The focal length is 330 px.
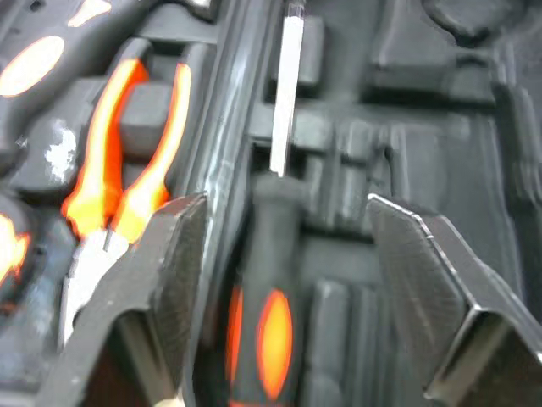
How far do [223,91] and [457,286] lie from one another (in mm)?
127

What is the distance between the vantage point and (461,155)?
149mm

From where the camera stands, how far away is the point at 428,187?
5.37 inches

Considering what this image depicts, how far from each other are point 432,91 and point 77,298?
175 mm

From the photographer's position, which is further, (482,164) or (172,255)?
(482,164)

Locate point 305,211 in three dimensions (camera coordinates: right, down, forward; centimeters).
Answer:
(1.4, 0.4, 13.6)

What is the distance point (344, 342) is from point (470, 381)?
0.063 metres

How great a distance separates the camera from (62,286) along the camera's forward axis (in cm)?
13.1

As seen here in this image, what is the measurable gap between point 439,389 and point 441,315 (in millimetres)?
16

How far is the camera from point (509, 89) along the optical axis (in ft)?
0.500

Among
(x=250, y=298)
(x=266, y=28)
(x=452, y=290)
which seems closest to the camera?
(x=452, y=290)

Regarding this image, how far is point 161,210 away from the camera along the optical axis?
82 mm

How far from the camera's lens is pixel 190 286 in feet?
0.281

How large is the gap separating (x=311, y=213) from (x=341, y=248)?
0.019 metres

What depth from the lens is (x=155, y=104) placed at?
0.156 meters

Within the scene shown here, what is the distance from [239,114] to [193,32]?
69 millimetres

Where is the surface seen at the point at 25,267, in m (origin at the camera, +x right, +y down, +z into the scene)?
(-0.099, 0.026, 0.133)

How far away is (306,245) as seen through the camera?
13.9 cm

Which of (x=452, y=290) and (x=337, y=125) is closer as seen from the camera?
(x=452, y=290)

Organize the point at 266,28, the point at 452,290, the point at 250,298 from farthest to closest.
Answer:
the point at 266,28
the point at 250,298
the point at 452,290

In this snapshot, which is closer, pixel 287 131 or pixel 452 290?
pixel 452 290

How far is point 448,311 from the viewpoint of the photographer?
0.206 feet

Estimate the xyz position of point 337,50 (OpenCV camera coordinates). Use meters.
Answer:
(0.035, -0.080, 0.174)
